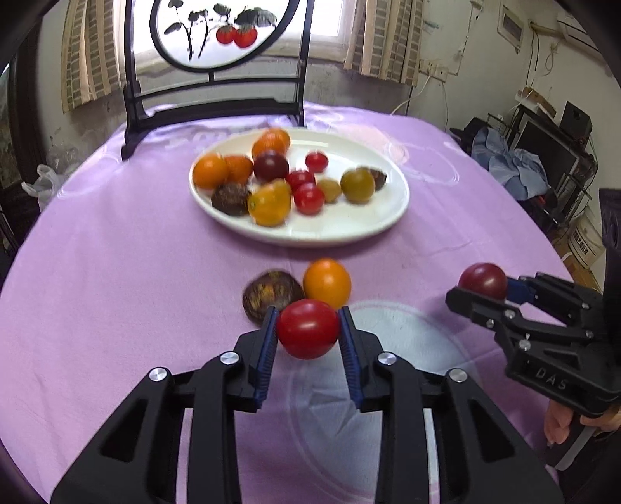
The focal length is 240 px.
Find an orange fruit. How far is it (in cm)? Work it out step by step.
Pixel: (326, 282)
Endpoints: (305, 272), (350, 291)
Apparent span = √((350 - 305)² + (291 - 272)²) = 49 px
Physical span ≈ 3.5 cm
Depth = focal length × physical span / apparent span = 240 × 3.5 / 49 = 17.1 cm
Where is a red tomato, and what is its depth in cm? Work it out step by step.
Pixel: (307, 326)
Endpoints: (283, 346), (334, 310)
Apparent span = √((334 - 283)² + (346 - 310)²) = 62 px
Physical span ≈ 2.9 cm
Depth = focal length × physical span / apparent span = 240 × 2.9 / 62 = 11.2 cm
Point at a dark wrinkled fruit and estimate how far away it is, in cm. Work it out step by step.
Pixel: (276, 289)
Endpoints: (243, 309), (294, 279)
Apparent span = √((294 - 243)² + (309 - 279)²) = 59 px
Physical span ≈ 4.2 cm
Depth = focal length × physical span / apparent span = 240 × 4.2 / 59 = 17.1 cm
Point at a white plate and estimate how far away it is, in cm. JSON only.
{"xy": [341, 223], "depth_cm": 23.9}
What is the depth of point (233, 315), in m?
0.169
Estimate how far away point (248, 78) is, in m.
0.342
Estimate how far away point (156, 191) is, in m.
0.253
